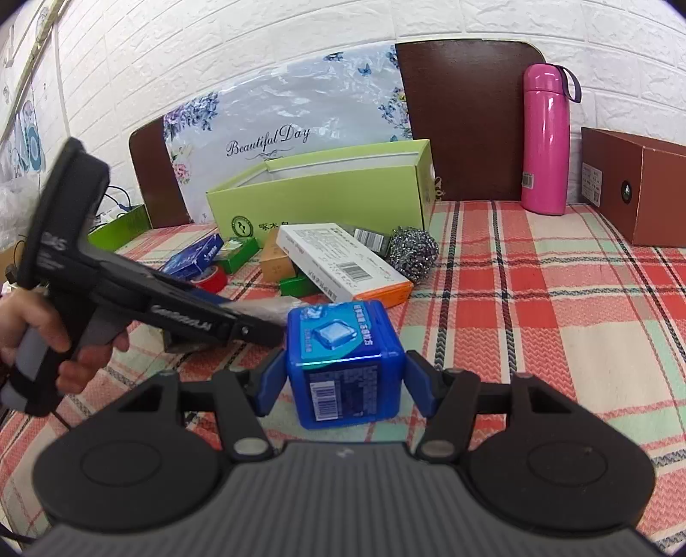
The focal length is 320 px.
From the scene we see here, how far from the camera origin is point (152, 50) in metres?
0.469

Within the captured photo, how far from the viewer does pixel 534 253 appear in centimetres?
27.9

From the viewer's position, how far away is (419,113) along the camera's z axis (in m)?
0.402

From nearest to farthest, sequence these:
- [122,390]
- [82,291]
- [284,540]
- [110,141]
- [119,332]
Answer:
1. [284,540]
2. [82,291]
3. [119,332]
4. [122,390]
5. [110,141]

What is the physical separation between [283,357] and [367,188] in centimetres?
23.0

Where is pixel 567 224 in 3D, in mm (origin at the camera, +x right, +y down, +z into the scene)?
(264, -62, 307)

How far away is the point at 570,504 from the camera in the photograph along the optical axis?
0.106 ft

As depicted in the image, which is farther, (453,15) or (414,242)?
(453,15)

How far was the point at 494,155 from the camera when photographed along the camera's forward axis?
39.5cm

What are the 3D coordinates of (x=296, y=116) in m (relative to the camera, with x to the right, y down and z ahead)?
(-0.076, -0.255, 0.456)

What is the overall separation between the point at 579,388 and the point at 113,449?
0.223 meters

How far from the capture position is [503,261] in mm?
280

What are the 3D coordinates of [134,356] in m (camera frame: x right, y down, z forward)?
(-0.205, 0.078, 0.257)

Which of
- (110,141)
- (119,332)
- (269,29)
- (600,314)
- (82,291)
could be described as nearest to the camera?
(82,291)

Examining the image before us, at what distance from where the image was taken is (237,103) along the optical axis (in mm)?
471

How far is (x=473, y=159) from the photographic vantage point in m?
0.409

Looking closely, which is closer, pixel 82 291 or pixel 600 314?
pixel 82 291

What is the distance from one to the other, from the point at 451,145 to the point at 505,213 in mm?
129

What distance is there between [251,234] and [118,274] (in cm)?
28.1

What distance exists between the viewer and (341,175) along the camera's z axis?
1.045 ft

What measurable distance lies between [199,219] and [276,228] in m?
0.344

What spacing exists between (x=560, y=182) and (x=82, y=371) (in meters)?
0.504
